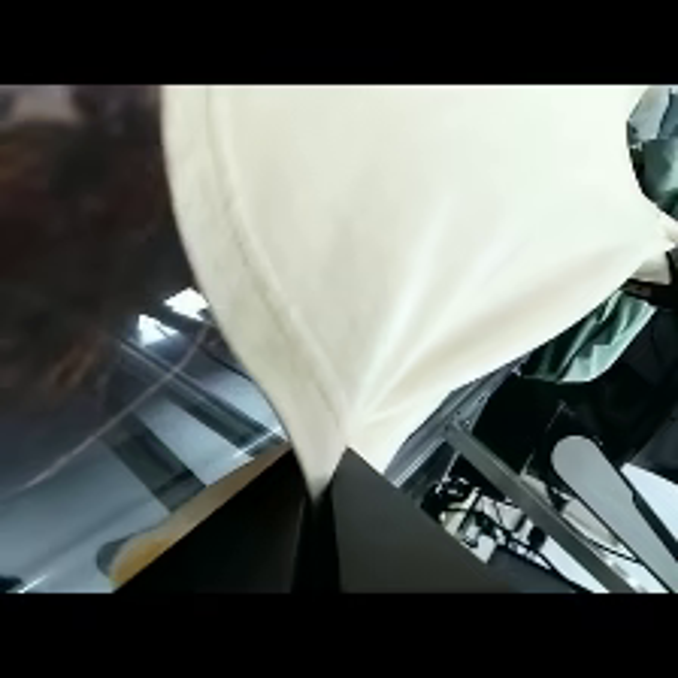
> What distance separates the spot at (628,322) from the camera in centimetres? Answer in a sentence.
The depth at the spot at (628,322) is 95 cm.
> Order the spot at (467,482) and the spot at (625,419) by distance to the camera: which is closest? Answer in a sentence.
For the spot at (467,482) versus the spot at (625,419), closer to the camera is the spot at (467,482).
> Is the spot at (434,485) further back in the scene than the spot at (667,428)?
no
